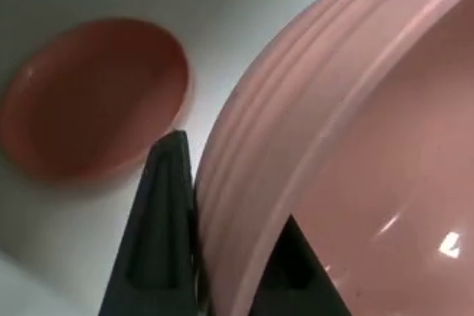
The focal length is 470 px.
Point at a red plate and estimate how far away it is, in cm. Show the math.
Pixel: (94, 95)
Edge pixels: (27, 174), (159, 27)
Size in the image = sqrt((159 - 27)^2 + (174 - 27)^2) = 198 px
Real size ≈ 16.6 cm
Distance = focal length * real size / size in the image = 470 * 16.6 / 198 = 39.4 cm
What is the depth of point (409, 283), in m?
0.161
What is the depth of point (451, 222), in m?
0.159
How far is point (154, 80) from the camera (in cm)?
39.2
